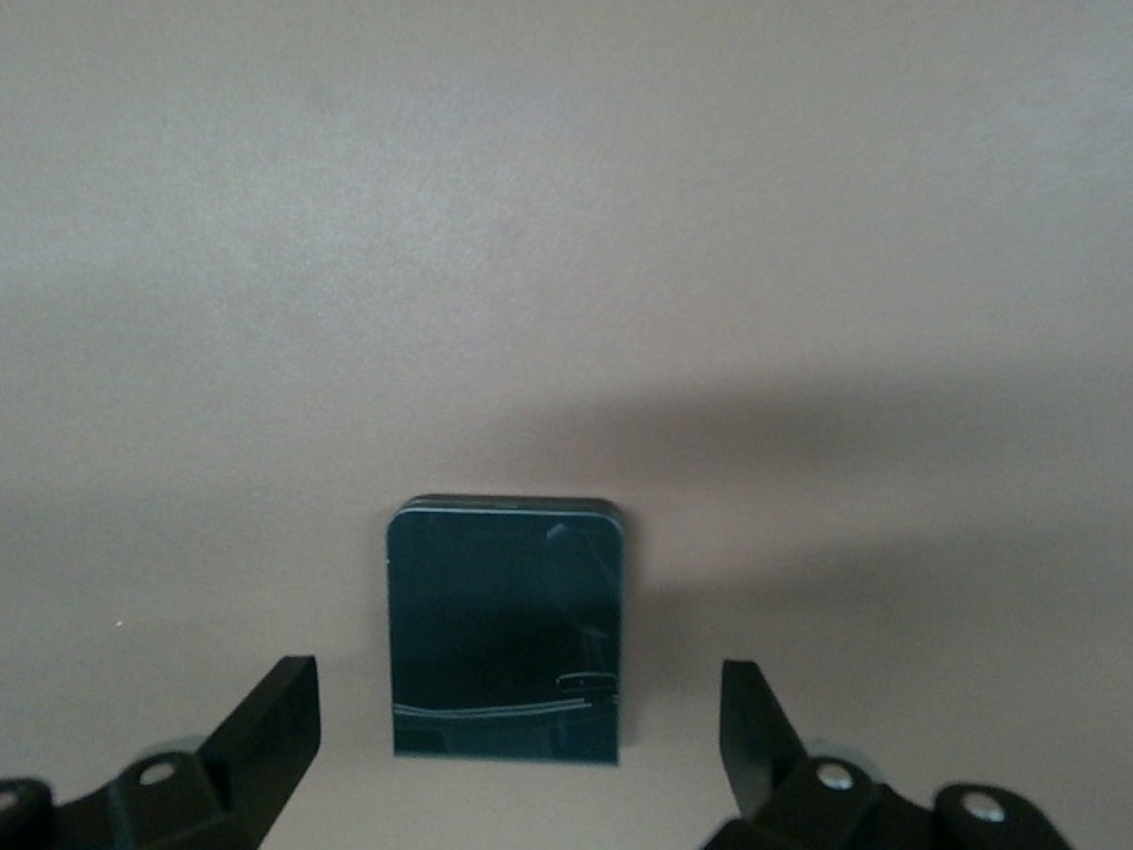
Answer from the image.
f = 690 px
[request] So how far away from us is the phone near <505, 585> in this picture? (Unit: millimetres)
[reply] 206mm
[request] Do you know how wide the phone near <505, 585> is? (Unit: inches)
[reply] 3in
